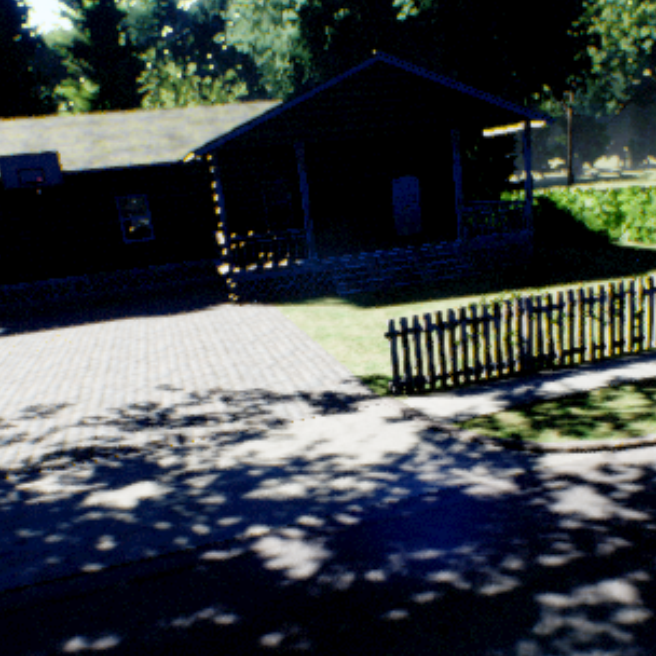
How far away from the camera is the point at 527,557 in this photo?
19.3 feet

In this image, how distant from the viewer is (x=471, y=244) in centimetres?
2271

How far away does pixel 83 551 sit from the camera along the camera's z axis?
7.02 metres

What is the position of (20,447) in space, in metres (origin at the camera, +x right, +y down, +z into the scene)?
(-4.60, 1.84, 10.63)

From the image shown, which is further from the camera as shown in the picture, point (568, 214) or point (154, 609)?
point (568, 214)

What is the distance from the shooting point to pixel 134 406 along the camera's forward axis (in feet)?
39.5

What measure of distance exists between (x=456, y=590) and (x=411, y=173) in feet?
75.2

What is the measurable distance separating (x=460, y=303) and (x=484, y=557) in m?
12.3

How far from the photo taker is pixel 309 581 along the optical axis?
5966 mm

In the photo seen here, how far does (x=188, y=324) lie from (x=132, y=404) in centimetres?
705

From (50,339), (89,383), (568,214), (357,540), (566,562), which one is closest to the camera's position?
(566,562)

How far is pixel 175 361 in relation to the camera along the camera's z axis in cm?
1503

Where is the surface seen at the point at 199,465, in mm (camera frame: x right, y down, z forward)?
(-1635, 1796, 8936)

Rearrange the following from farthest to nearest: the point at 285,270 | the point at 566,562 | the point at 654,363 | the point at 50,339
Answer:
the point at 285,270 → the point at 50,339 → the point at 654,363 → the point at 566,562

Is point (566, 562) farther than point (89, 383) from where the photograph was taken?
No

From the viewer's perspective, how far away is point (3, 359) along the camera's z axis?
17371mm

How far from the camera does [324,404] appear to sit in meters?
10.9

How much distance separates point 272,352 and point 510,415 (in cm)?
672

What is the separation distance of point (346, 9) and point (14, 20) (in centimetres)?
2828

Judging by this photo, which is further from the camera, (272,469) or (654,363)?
(654,363)

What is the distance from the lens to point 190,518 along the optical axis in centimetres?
744

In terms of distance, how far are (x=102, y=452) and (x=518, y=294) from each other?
38.3 feet

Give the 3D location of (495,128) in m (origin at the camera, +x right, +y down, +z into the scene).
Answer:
(5.76, -6.71, 23.73)
